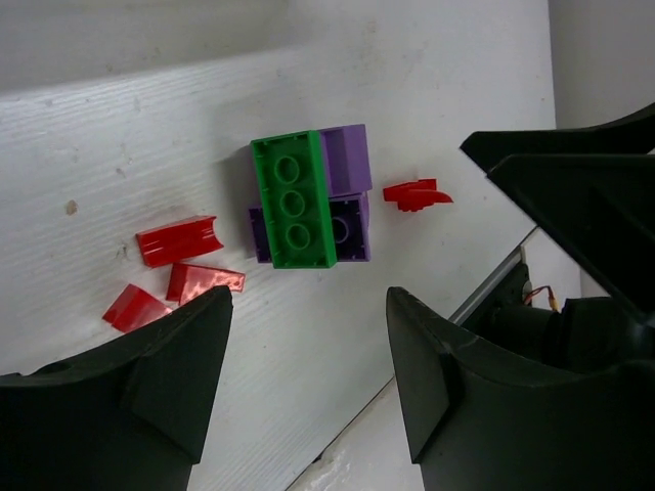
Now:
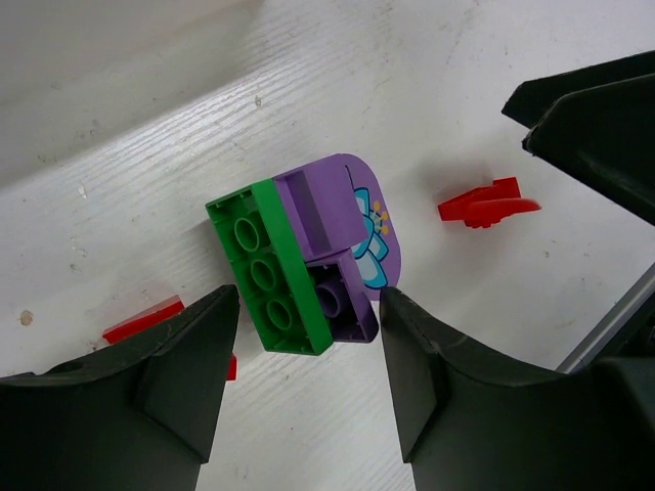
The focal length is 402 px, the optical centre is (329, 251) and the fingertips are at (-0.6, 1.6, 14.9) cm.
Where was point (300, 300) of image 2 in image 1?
[324, 224]
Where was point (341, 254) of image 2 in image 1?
[359, 194]
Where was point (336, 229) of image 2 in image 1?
[356, 177]
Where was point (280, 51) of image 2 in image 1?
[300, 39]
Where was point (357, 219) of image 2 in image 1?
[368, 174]
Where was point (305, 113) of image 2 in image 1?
[309, 92]
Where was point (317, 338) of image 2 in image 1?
[331, 255]
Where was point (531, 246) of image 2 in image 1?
[434, 236]
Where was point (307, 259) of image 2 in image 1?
[330, 196]
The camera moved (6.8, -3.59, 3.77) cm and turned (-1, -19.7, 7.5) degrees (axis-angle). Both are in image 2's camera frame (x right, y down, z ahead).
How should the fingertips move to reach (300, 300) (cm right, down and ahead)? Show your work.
Match in image 1: (324, 224)
Lens distortion: small
With the camera's turn undone = (324, 224) rotated by (1, 19.7, -7.5) degrees = (463, 207)
Disparity in x = 463 - 300 = 163 px
Pixels from centre = 463 - 329 = 134 px
Depth = (focal length × move right - pixels from centre × move ahead) / disparity = (402 × 6.8 - 134 × 3.77) / 163 = (2733.6 - 505.18) / 163 = 2228.42 / 163 = 13.7 cm
Right of the camera = (x - centre x) × depth / focal length = (300 - 329) × 13.7 / 402 = -1.0 cm
Down from the camera = (y - centre y) × depth / focal length = (300 - 251) × 13.7 / 402 = 1.7 cm
From the fingertips = (right, down, depth) - fingertips = (-1.0, 1.7, 13.7) - (-0.6, 1.6, 14.9) = (-0.4, 0.1, -1.2) cm
Would the fingertips close on that exact spot? maybe
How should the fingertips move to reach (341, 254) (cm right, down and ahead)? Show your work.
Match in image 1: (359, 194)
Lens distortion: small
With the camera's turn undone = (359, 194) rotated by (1, 19.7, -7.5) degrees = (498, 168)
Disparity in x = 498 - 341 = 157 px
Pixels from centre = 498 - 329 = 169 px
Depth = (focal length × move right - pixels from centre × move ahead) / disparity = (402 × 6.8 - 169 × 3.77) / 157 = (2733.6 - 637.13) / 157 = 2096.47 / 157 = 13.4 cm
Right of the camera = (x - centre x) × depth / focal length = (341 - 329) × 13.4 / 402 = 0.4 cm
Down from the camera = (y - centre y) × depth / focal length = (254 - 251) × 13.4 / 402 = 0.1 cm
From the fingertips = (right, down, depth) - fingertips = (0.4, 0.1, 13.4) - (-0.6, 1.6, 14.9) = (1.0, -1.5, -1.5) cm
Would the fingertips close on that exact spot? no
